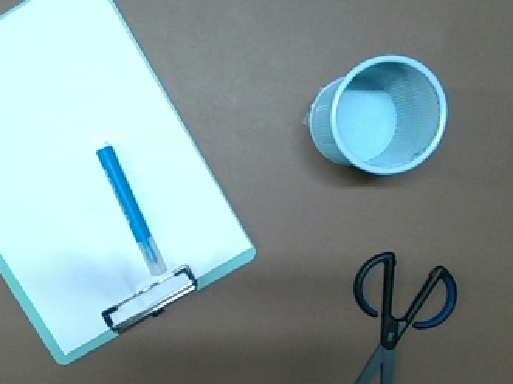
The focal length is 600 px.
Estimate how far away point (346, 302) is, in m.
0.57
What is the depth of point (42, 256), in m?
0.57
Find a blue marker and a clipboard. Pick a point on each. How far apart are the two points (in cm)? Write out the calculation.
Blue marker: pixel (109, 158), depth ≈ 54.4 cm
Clipboard: pixel (11, 112), depth ≈ 55.5 cm
Gap in the image plane ≈ 10.3 cm
Depth gap = 55.5 - 54.4 = 1.1 cm
Straight-line distance = √(gap in the image plane² + depth gap²) = √(10.3² + 1.1²) = 10.4 cm
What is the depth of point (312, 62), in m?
0.55
